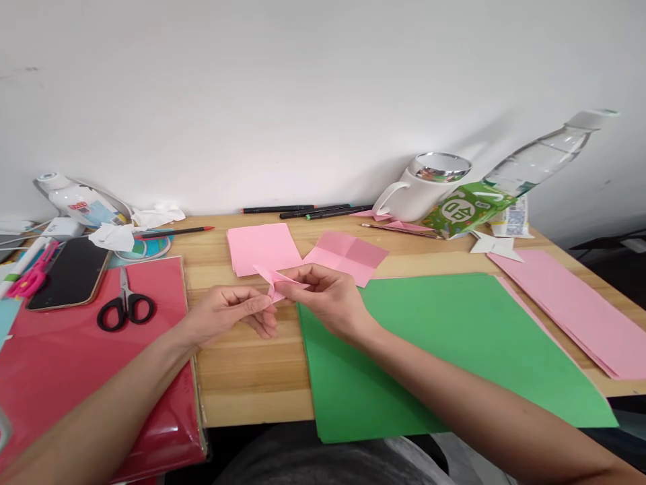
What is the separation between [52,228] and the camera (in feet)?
0.873

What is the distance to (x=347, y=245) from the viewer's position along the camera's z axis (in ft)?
1.206

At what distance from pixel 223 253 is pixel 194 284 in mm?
81

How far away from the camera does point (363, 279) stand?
0.342m

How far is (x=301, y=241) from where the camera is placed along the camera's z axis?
0.385m

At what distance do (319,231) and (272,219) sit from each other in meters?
0.095

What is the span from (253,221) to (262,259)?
0.421 ft

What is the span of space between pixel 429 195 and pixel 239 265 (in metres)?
0.342

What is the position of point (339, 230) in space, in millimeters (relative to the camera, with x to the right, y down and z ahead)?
(28, -31, 420)

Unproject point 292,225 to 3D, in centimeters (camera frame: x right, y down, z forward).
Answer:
(-6.0, -4.2, 40.8)

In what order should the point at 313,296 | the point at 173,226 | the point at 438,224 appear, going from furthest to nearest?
the point at 438,224 > the point at 173,226 > the point at 313,296

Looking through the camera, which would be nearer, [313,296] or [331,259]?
[313,296]

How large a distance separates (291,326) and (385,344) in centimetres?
11.8

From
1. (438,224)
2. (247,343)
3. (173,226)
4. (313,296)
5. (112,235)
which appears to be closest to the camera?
(313,296)

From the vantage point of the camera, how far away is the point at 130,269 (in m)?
0.263

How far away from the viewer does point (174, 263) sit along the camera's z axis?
0.957 feet

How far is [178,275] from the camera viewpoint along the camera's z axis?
11.08 inches

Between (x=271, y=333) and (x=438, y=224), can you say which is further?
(x=438, y=224)

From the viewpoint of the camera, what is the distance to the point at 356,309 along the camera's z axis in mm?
215

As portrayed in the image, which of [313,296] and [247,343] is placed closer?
[313,296]

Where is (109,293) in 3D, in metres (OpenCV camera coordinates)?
(-0.298, 0.096, 0.237)

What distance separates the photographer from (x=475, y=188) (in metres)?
0.390

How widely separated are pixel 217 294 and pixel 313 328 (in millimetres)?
138
